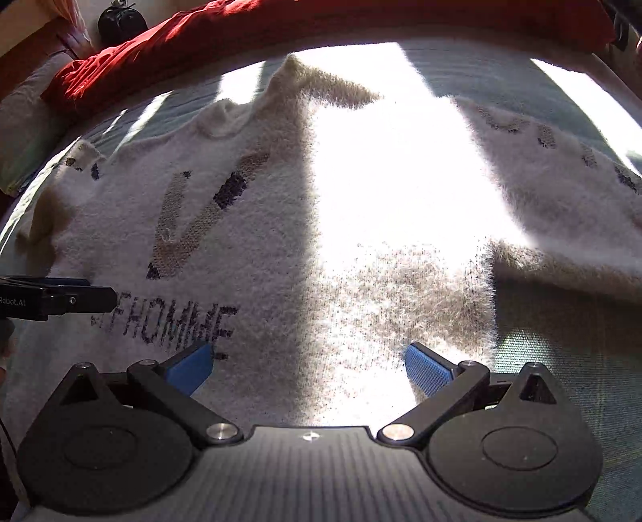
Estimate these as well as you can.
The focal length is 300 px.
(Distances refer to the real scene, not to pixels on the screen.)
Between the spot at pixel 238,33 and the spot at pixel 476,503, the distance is 76 cm.
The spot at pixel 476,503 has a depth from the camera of 3 cm.
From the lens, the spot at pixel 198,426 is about 6 cm away.
